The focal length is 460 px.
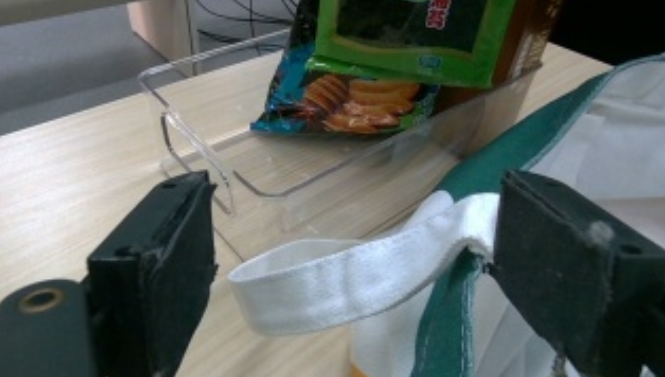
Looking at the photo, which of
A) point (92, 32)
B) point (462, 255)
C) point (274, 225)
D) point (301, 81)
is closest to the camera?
point (462, 255)

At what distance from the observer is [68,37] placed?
1.900 m

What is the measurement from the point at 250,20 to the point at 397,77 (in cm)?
196.8

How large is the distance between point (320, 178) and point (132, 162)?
191 mm

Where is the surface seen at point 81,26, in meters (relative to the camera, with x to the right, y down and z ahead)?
(-1.127, -0.727, 1.990)

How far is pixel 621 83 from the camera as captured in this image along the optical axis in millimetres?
215

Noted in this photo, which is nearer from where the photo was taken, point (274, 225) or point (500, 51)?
point (274, 225)

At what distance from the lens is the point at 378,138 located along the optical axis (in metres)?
0.379

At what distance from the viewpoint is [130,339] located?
0.067m

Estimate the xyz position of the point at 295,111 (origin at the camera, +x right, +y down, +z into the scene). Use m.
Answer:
(-0.029, -0.060, 0.354)

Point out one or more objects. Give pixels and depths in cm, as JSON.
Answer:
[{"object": "tote strap", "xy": [337, 274], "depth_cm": 15.9}]

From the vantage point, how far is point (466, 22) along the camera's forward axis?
276 mm

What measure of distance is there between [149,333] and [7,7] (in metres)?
1.520

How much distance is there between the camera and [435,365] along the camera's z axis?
0.419 feet

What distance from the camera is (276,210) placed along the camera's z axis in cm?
22.5

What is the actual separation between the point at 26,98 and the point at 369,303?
1778 mm

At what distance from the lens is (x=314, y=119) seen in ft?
1.163

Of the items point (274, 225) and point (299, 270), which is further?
point (274, 225)
